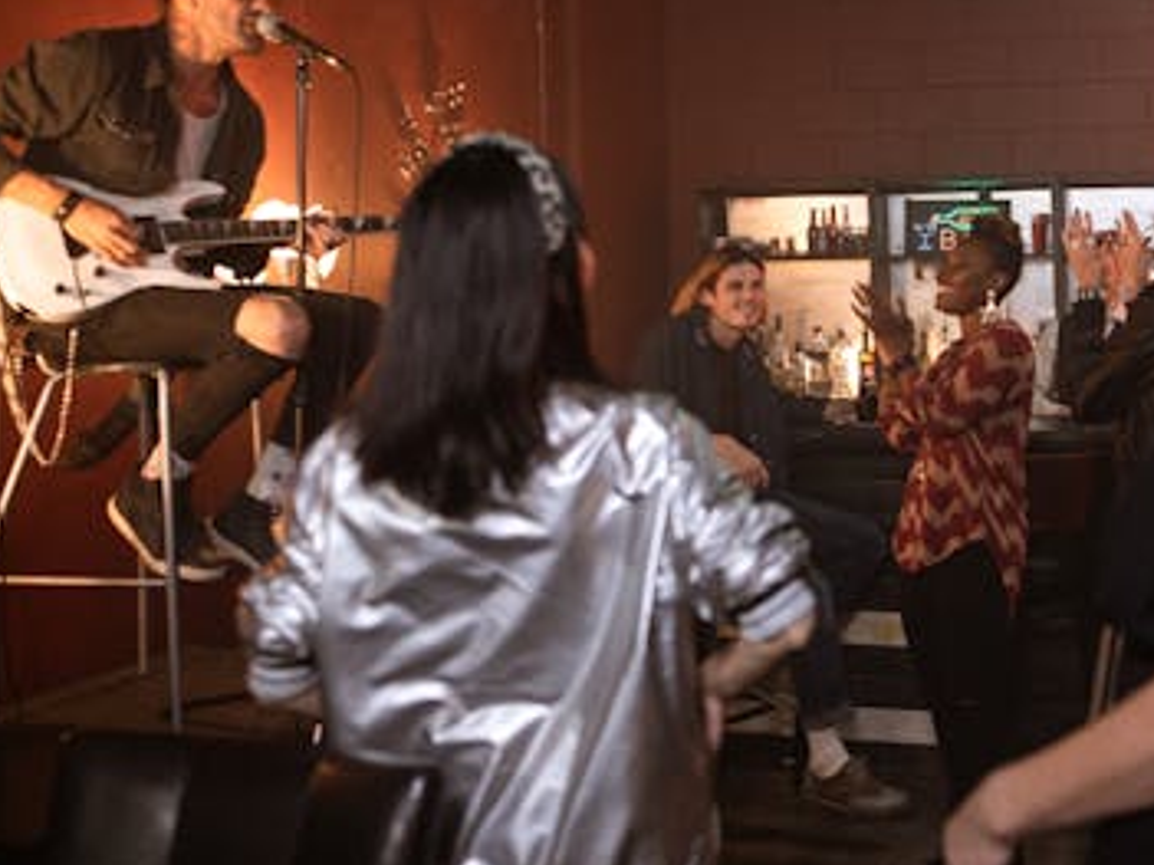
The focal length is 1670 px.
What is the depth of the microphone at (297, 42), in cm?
335.5
